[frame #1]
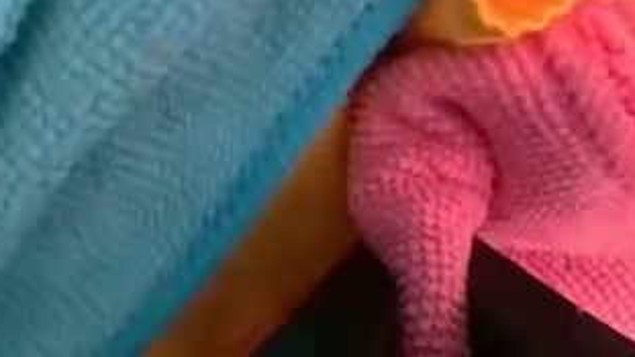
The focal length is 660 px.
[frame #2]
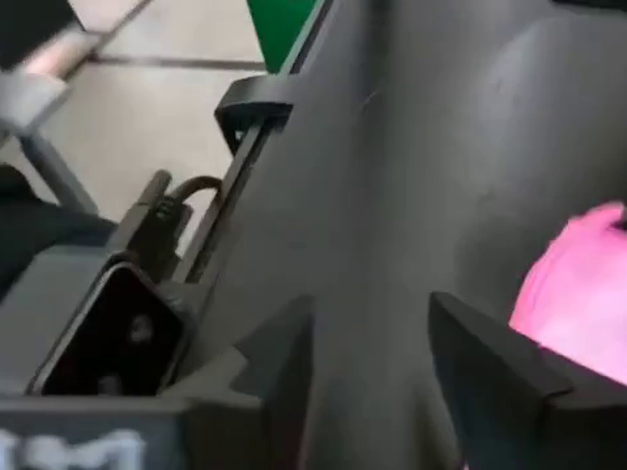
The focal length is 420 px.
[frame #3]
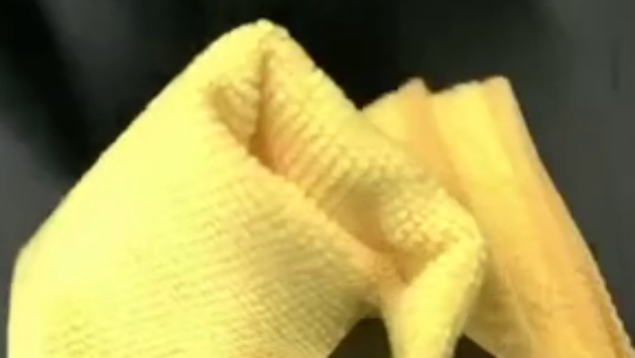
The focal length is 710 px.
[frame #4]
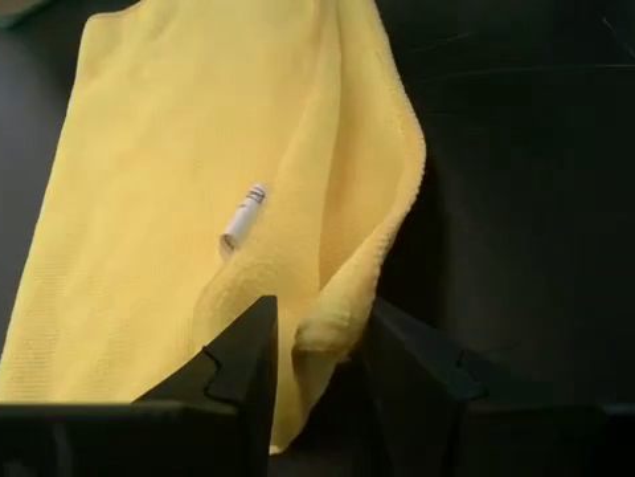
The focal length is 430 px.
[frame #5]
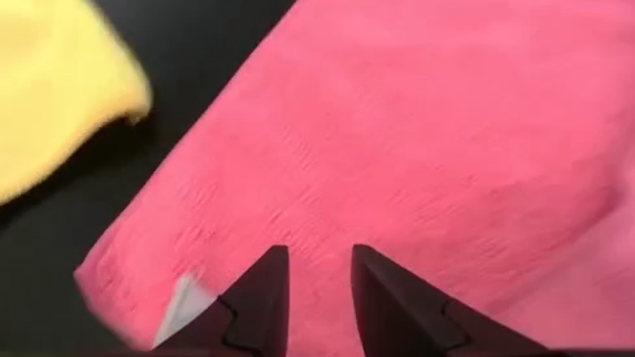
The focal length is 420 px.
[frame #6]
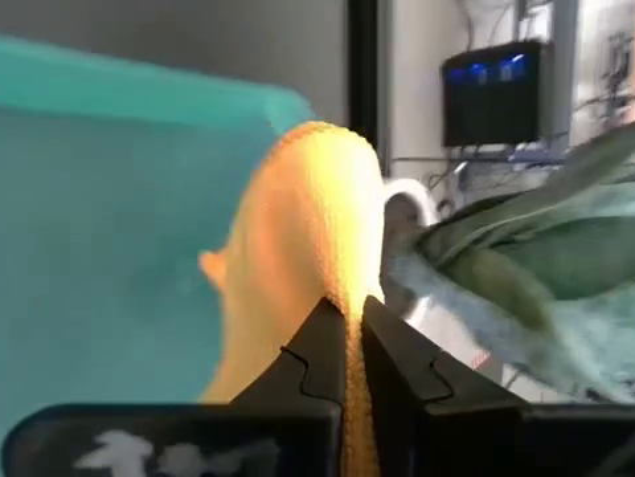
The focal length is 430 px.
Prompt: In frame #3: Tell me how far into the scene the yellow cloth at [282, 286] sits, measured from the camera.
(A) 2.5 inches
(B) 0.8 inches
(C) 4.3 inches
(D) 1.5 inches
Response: (C)

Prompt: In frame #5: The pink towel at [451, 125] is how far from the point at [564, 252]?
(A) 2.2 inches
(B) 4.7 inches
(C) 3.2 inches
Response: (A)

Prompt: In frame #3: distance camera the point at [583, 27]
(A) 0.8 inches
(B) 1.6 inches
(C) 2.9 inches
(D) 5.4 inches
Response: (D)

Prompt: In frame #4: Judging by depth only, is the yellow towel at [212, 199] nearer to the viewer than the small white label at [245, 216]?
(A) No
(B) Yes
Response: (A)

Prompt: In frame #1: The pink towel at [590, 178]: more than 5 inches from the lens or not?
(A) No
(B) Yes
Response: (A)

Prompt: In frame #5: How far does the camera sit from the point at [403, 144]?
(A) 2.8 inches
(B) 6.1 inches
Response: (B)

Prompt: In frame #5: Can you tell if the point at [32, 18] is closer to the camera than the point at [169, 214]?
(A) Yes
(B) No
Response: (B)

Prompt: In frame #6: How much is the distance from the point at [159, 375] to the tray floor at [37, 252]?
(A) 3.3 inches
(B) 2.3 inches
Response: (A)

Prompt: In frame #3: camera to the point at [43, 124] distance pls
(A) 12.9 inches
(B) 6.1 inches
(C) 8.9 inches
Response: (B)

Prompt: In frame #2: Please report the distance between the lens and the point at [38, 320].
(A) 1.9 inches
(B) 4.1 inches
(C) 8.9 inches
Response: (B)

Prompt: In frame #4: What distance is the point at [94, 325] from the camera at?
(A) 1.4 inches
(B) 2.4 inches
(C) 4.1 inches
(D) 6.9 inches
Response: (D)

